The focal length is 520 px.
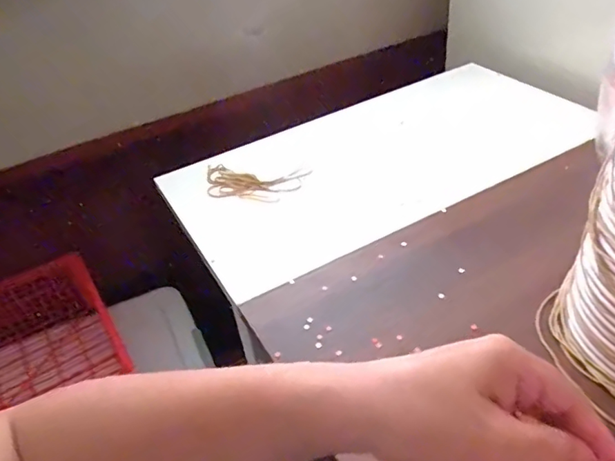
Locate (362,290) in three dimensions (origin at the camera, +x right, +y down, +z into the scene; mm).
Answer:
(55, 60, 517)

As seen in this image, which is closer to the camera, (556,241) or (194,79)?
(556,241)

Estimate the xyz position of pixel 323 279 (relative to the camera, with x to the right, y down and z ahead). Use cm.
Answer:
(1.6, 5.0, 53.7)

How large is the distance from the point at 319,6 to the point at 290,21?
3.06 inches

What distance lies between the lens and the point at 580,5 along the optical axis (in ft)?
3.343

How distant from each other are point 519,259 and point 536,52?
2.445ft

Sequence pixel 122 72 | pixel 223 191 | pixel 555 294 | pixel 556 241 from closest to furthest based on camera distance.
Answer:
pixel 555 294 < pixel 556 241 < pixel 223 191 < pixel 122 72

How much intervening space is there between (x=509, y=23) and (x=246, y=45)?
56.2 cm

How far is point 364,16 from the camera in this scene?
130.2 cm

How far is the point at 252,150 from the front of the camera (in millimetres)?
750

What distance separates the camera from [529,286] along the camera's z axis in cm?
49.7

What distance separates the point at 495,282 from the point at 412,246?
0.307 feet

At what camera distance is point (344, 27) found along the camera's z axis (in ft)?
4.307

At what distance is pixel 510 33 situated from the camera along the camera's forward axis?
1.078 meters

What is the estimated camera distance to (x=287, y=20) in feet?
3.959

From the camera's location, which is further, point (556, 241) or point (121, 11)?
point (121, 11)

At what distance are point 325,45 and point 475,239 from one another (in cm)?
92.5

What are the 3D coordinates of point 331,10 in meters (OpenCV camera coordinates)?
(0.058, -0.532, 1.248)

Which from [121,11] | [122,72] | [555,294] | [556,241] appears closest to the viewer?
[555,294]

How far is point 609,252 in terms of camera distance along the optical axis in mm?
377

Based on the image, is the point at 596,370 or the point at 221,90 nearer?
the point at 596,370

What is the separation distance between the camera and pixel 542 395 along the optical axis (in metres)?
0.242

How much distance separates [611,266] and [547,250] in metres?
0.153
